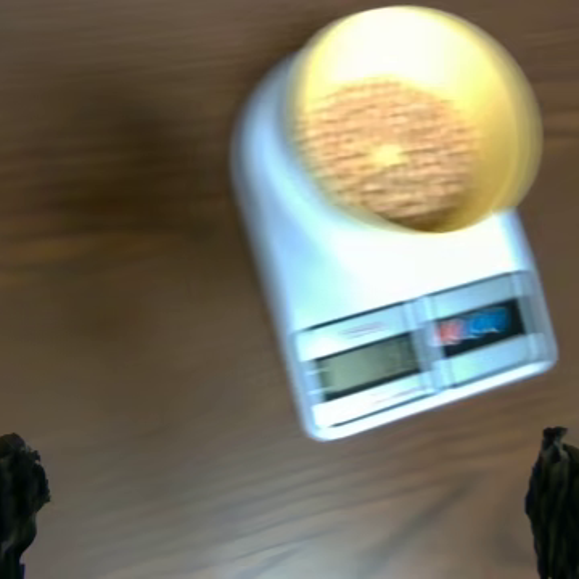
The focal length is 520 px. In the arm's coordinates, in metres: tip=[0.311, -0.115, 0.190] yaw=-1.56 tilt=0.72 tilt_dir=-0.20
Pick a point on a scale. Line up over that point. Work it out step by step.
Scale: pixel (412, 322)
Where the gripper would land: (223, 439)
Offset right in the image ≈ 0.102 m
Offset up in the image ≈ 0.065 m
Image right, in the arm's axes = (cos(yaw), sin(yaw)) = (cos(-1.56), sin(-1.56)) = (0.011, -1.000)
Image up, in the arm's axes = (-sin(yaw), cos(yaw)) = (1.000, 0.011)
Move = offset right × image right + offset up × image up = 0.102 × (0.011, -1.000) + 0.065 × (1.000, 0.011) = (0.066, -0.101) m
Goal = tip + move = (0.311, -0.115) + (0.066, -0.101) = (0.377, -0.216) m
Length of the move = √(0.066² + (-0.101)²) = 0.121 m
Lined up before the move (within 0.02 m)? 0.121 ≥ 0.02, so no
